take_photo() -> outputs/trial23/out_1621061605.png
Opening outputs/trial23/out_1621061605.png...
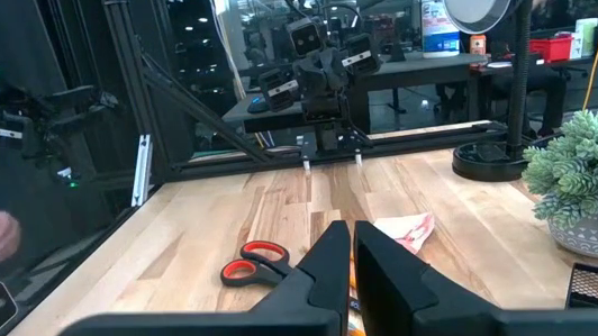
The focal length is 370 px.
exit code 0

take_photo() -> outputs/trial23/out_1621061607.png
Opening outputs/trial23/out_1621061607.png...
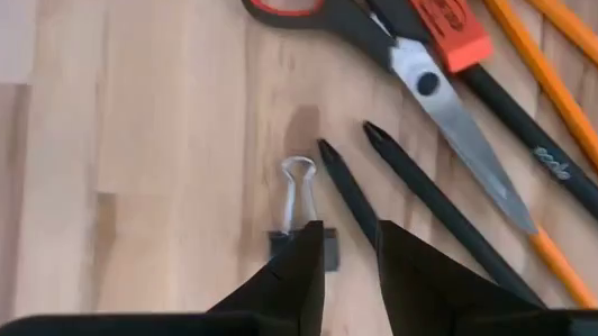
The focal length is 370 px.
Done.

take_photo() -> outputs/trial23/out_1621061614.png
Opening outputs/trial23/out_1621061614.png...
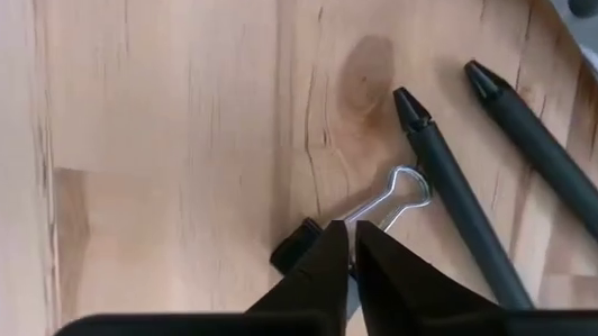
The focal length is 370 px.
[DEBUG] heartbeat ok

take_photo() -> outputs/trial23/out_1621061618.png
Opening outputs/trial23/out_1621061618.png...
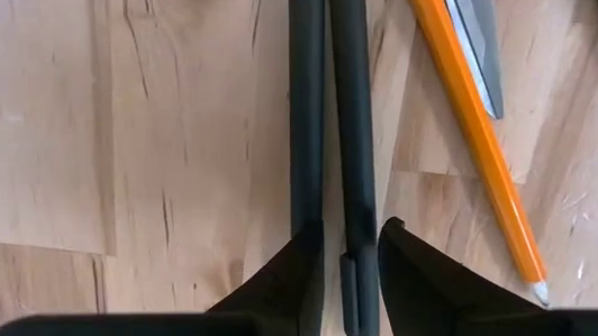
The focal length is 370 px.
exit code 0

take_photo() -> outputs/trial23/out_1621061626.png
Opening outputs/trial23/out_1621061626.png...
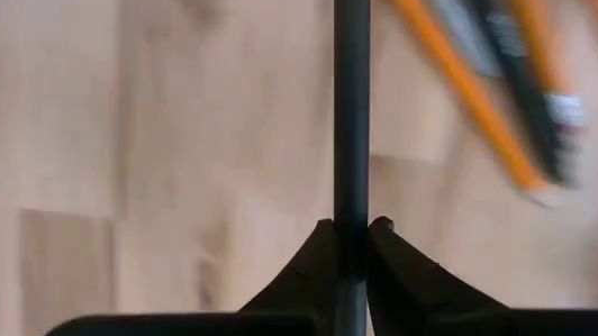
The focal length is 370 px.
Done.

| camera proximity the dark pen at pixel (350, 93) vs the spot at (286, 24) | The dark pen at pixel (350, 93) |
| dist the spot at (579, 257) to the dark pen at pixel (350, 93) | 6.0in |
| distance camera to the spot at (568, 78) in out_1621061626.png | 5.8in |
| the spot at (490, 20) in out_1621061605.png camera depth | 18.5in |
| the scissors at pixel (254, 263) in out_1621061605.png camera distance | 16.3in |
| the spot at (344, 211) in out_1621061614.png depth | 4.8in |
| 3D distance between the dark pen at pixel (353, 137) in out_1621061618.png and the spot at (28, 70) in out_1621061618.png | 3.9in |
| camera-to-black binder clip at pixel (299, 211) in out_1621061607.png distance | 7.1in |
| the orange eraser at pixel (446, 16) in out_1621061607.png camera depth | 6.2in |
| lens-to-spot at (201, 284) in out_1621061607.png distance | 7.4in |
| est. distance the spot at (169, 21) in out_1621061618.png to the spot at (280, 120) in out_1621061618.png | 1.6in |
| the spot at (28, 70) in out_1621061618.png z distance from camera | 4.4in |
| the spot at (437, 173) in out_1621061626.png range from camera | 6.1in |
